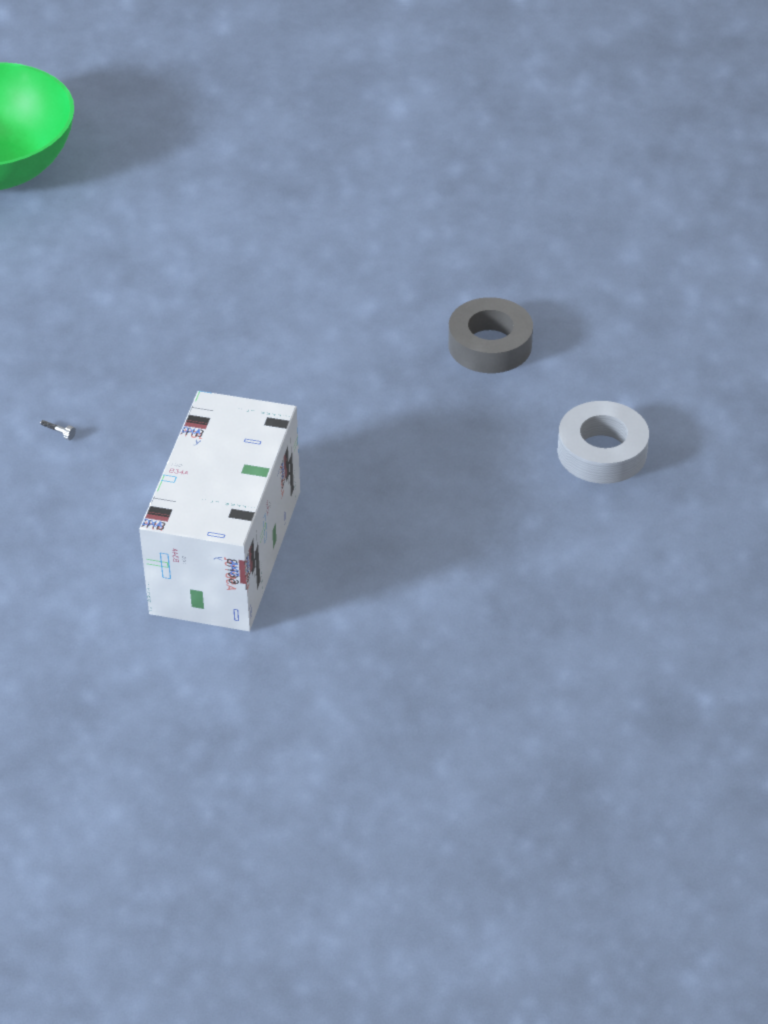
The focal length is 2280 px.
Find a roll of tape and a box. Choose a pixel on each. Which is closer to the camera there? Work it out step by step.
Roll of tape: pixel (490, 350), depth ≈ 157.1 cm
Box: pixel (221, 510), depth ≈ 138.2 cm
Compare the depths: 138.2 < 157.1
Closer to the camera: box
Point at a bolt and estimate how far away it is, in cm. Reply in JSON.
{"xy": [65, 431], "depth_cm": 153.2}
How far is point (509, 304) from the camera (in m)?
1.605
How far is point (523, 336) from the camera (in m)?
1.581
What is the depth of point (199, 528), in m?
1.371
